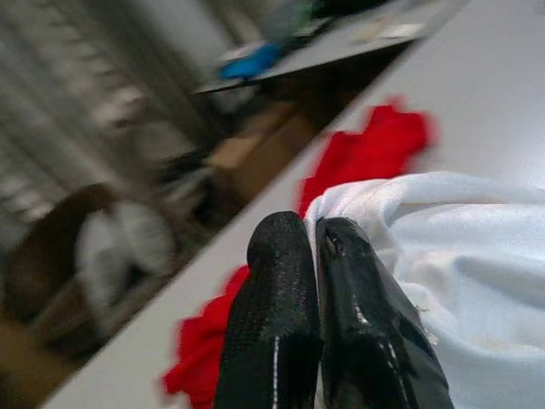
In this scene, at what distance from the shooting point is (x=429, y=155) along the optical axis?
47.8cm

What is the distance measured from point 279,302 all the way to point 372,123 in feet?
1.91

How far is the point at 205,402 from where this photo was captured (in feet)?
0.93

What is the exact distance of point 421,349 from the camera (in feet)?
0.20

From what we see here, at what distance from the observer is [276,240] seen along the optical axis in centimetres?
8.1

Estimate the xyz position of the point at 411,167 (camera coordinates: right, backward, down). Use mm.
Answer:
(183, -484, -48)

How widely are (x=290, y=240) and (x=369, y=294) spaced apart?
2.3cm

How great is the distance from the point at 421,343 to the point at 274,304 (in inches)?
0.98

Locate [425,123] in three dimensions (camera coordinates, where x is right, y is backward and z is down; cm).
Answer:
(21.6, -52.0, -11.5)

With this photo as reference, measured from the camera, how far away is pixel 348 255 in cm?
7.2

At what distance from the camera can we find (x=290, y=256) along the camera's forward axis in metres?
0.07

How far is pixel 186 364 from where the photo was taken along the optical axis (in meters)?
0.29

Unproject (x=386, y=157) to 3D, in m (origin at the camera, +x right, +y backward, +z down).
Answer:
(0.143, -0.461, -0.058)

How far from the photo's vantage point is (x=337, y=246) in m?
0.08

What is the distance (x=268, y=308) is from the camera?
6.2cm
